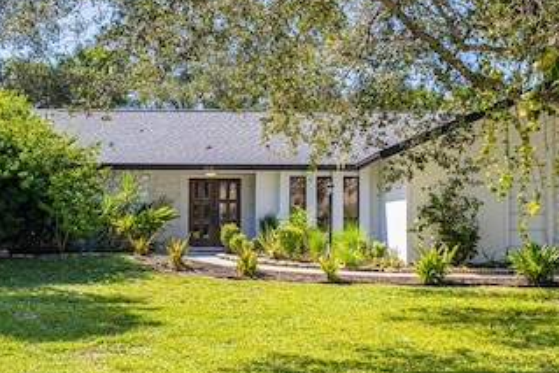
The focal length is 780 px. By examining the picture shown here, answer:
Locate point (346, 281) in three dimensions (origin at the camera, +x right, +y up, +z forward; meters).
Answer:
(1.23, -1.76, 14.73)

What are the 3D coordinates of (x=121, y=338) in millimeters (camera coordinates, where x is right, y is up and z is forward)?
(-1714, -1649, 8409)

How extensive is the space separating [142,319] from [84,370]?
294 centimetres

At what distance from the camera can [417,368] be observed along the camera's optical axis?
7.30 m

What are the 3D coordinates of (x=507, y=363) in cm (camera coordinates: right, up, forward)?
(216, -168, 761)

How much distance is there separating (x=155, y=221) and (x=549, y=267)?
9.11 metres

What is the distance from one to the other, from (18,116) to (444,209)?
9709 millimetres

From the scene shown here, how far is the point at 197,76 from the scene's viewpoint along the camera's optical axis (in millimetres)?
11441

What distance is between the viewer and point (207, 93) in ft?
39.7

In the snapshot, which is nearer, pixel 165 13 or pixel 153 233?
pixel 165 13

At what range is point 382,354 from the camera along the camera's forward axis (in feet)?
26.0

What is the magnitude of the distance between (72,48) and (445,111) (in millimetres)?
6406

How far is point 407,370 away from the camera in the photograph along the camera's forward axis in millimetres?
7216

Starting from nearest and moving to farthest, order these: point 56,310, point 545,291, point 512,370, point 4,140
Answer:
point 512,370 → point 56,310 → point 545,291 → point 4,140

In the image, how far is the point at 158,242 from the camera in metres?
21.0

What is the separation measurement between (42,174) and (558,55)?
41.7ft

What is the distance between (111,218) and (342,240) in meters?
5.46

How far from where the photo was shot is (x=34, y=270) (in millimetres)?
14971

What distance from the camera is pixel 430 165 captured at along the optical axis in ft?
56.7

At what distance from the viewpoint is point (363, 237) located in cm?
1835

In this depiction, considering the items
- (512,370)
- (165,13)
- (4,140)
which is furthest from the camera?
(4,140)

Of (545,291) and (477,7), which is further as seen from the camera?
(545,291)

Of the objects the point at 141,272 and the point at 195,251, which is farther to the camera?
the point at 195,251
